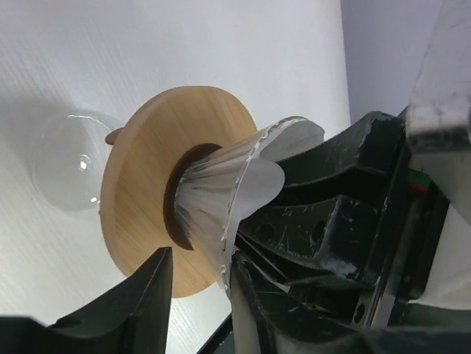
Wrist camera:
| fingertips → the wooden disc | 7.1 cm |
